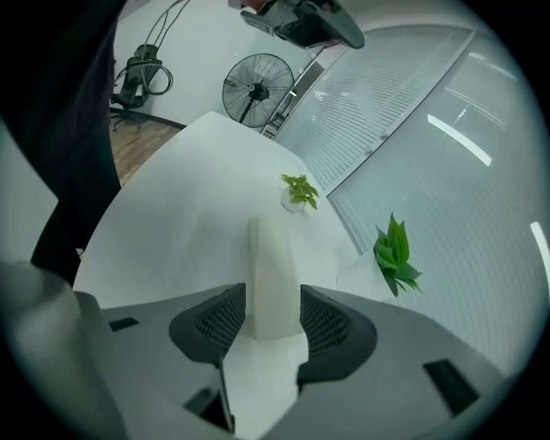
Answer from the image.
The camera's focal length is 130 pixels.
Tell me if pixel <191, 261> is beyond 30 centimeters from the camera.

no

How far away does the case at <272, 275> sit from the point where this was shot, in cm? Just the number.

17.4

Estimate the real-world distance between pixel <179, 195> and the case at <272, 275>. [cm] Just the number.

18.7

Let me check the distance from pixel <237, 201> to pixel <283, 196>. [cm] Just the number.

10.9

I'd like to know the distance between pixel <214, 131> and pixel <342, 142>. [cm] Just the number.

61.9

Of the two, pixel <179, 195> and pixel <214, 131>, which one is farther back?

pixel <214, 131>

